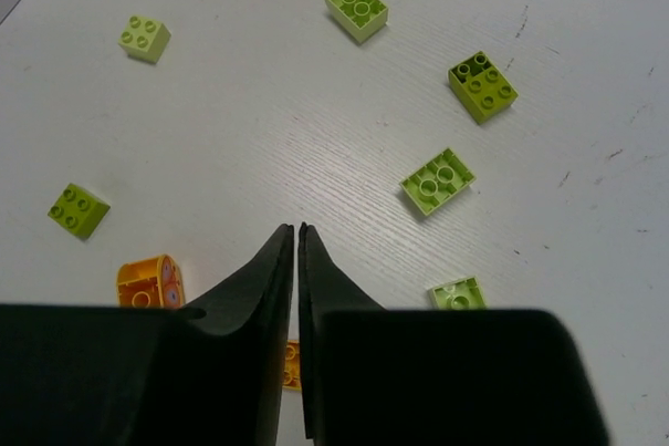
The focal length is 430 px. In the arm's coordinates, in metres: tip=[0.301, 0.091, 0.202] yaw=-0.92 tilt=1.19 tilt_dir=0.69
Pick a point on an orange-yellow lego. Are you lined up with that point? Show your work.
Orange-yellow lego: pixel (149, 282)
Going straight down, the gripper lands at: (330, 282)
Offset right in the picture ≈ -0.124 m
Offset up in the picture ≈ -0.003 m
Picture right, in the arm's axes = (cos(yaw), sin(yaw)) = (cos(-0.92), sin(-0.92)) = (0.606, -0.796)
Picture up, in the arm's axes = (-sin(yaw), cos(yaw)) = (0.796, 0.606)
Move = offset right × picture right + offset up × picture up = -0.124 × (0.606, -0.796) + (-0.003) × (0.796, 0.606) = (-0.078, 0.097) m
New position = tip + move = (0.301, 0.091) + (-0.078, 0.097) = (0.223, 0.188) m
Distance to move = √((-0.078)² + 0.097²) = 0.124 m
Lined up (within 0.02 m)? 0.124 ≥ 0.02, so no
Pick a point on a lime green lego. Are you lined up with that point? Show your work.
Lime green lego: pixel (355, 8)
Going straight down, the gripper lands at: (330, 282)
Offset right in the picture ≈ 0.023 m
Offset up in the picture ≈ 0.224 m
Picture right, in the arm's axes = (cos(yaw), sin(yaw)) = (cos(-0.92), sin(-0.92)) = (0.606, -0.796)
Picture up, in the arm's axes = (-sin(yaw), cos(yaw)) = (0.796, 0.606)
Move = offset right × picture right + offset up × picture up = 0.023 × (0.606, -0.796) + 0.224 × (0.796, 0.606) = (0.192, 0.117) m
New position = tip + move = (0.301, 0.091) + (0.192, 0.117) = (0.493, 0.208) m
Distance to move = √(0.192² + 0.117²) = 0.225 m
Lined up (within 0.02 m)? 0.225 ≥ 0.02, so no
